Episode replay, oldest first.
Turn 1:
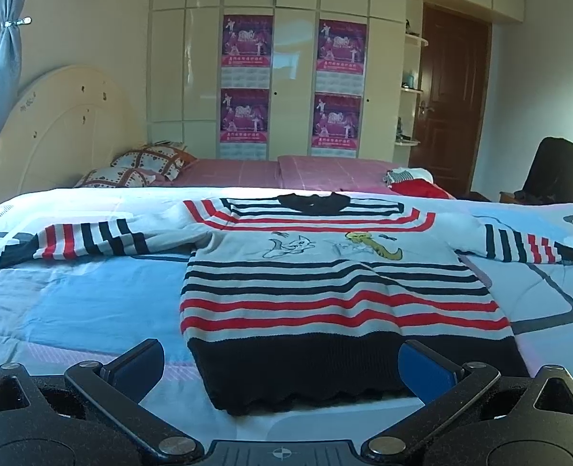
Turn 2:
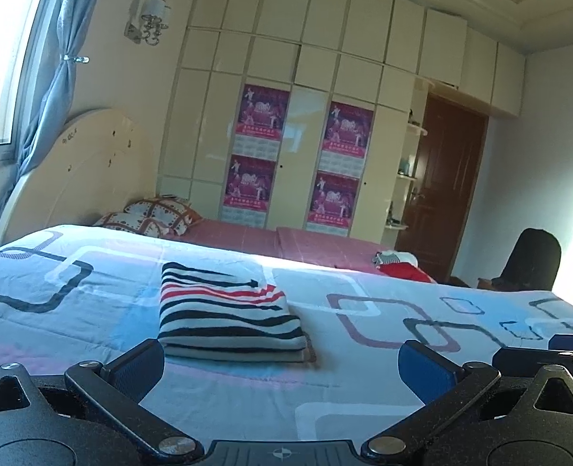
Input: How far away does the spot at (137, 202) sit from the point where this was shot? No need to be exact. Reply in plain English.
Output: About 7 ft.
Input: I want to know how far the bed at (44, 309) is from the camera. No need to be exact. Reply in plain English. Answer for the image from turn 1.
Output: Estimated at 1 ft.
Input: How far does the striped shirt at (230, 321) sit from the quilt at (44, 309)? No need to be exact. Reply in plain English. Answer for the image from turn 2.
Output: About 1 ft apart.
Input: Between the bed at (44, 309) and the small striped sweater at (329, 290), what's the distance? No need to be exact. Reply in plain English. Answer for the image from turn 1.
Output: Estimated: 1 ft.
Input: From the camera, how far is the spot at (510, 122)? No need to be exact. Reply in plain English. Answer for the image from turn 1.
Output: Its depth is about 10 ft.
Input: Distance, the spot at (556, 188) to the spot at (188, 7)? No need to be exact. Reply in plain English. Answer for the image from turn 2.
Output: It comes to 12 ft.
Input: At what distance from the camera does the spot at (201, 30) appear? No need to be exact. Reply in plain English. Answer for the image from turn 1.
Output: Estimated at 8 ft.
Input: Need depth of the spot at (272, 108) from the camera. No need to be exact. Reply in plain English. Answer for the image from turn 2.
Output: Maybe 10 ft.
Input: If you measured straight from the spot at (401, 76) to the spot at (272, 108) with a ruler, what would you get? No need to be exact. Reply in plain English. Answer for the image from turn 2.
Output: Looks like 4 ft.
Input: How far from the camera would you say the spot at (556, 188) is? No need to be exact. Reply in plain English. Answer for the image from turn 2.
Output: Roughly 9 ft.
